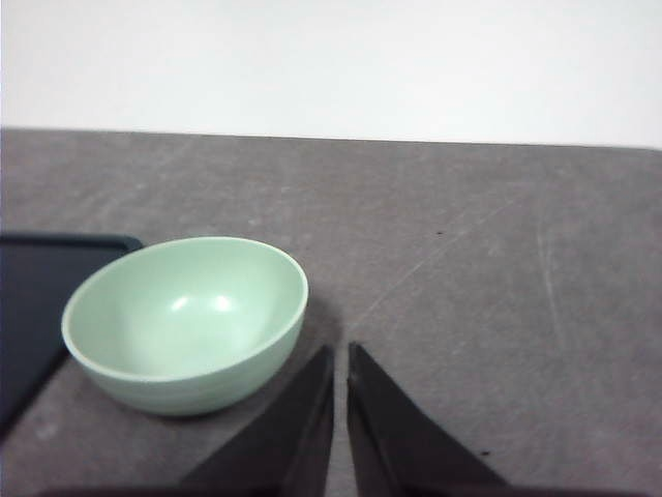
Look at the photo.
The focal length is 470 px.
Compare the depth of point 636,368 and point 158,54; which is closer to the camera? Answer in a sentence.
Comparing how far point 636,368 and point 158,54 are from the camera, the nearer is point 636,368.
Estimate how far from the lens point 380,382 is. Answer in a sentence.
The distance between the lens and point 380,382 is 10.1 cm.
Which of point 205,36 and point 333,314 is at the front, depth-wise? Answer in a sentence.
Comparing how far point 205,36 and point 333,314 are from the camera, the nearer is point 333,314.
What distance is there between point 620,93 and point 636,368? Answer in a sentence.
Measured point to point, point 620,93 and point 636,368 are 50.8 cm apart.
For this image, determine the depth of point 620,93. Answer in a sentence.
The range from the camera to point 620,93 is 66.5 cm.
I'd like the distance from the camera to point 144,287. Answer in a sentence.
The range from the camera to point 144,287 is 32.5 cm.
